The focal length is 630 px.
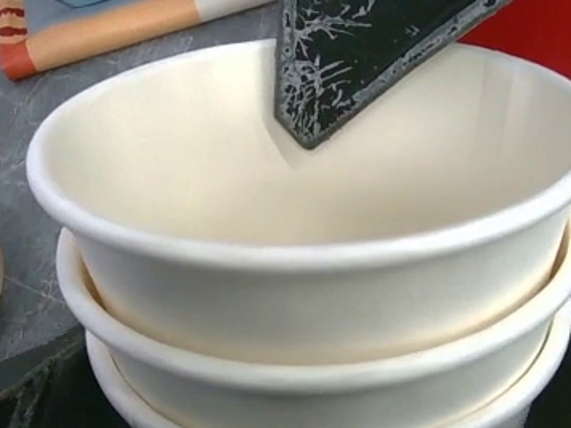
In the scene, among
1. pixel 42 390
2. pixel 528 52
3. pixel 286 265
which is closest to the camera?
pixel 286 265

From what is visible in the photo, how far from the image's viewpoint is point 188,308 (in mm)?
78

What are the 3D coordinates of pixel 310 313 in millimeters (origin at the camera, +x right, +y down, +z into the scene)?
(3, 12, 74)

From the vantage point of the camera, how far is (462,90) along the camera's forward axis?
0.436 feet

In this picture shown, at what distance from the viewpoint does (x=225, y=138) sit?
0.144 m

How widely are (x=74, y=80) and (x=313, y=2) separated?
26.1cm

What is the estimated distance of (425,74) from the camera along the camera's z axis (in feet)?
0.448

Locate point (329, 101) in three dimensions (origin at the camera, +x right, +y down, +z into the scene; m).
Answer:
(0.010, -0.024, 0.135)

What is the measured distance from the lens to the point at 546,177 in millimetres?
112

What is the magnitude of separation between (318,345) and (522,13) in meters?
0.245

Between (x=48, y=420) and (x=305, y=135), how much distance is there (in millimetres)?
77

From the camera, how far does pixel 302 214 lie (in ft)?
0.502

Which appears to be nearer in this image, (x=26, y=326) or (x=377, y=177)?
(x=377, y=177)

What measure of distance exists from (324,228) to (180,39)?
0.783 ft

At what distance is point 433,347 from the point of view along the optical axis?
0.266ft

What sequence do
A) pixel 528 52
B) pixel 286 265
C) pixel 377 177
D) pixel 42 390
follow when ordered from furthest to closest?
pixel 528 52 → pixel 377 177 → pixel 42 390 → pixel 286 265

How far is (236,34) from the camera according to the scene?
1.174 feet

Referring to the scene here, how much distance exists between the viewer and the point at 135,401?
9.7cm

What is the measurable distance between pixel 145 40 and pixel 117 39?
0.048 ft

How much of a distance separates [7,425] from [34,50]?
0.304 m

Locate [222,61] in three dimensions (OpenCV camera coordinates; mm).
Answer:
(-14, -33, 139)

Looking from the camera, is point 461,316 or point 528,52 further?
point 528,52
